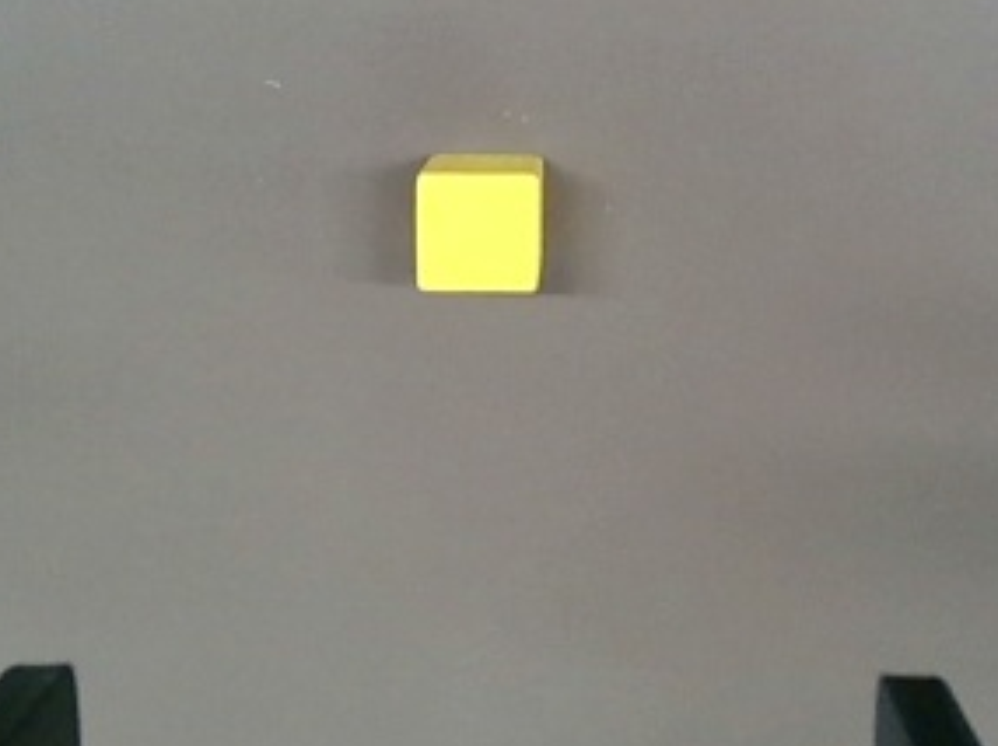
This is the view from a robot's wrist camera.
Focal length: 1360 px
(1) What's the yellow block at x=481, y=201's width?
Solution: 0.049 m
